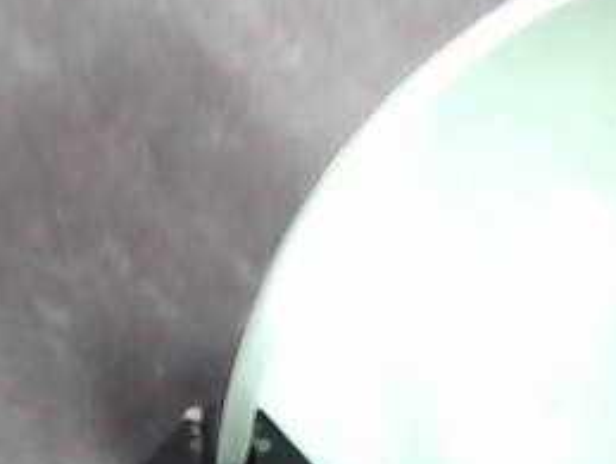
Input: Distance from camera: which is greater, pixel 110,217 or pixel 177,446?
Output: pixel 110,217
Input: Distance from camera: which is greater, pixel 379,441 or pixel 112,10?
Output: pixel 112,10
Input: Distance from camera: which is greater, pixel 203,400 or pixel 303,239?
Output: pixel 203,400
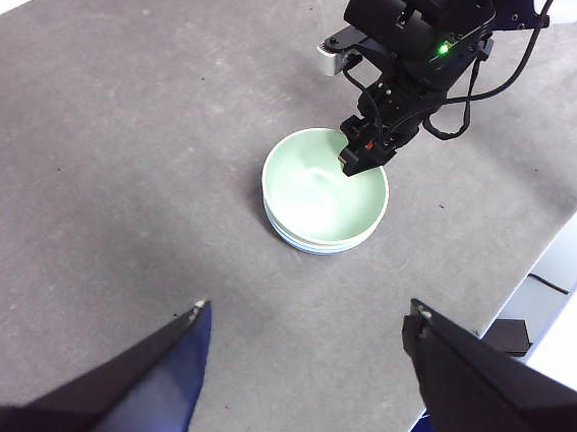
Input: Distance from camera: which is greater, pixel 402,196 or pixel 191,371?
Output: pixel 402,196
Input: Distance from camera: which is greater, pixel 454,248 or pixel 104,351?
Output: pixel 454,248
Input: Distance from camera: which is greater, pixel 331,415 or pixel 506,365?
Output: pixel 331,415
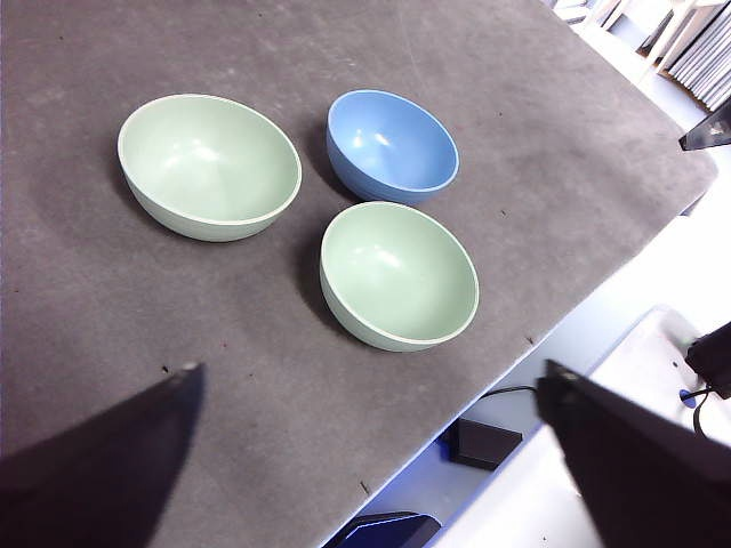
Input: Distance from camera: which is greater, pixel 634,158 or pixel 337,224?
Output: pixel 634,158
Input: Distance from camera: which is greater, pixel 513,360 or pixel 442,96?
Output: pixel 442,96
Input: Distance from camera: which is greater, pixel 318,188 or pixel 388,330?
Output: pixel 318,188
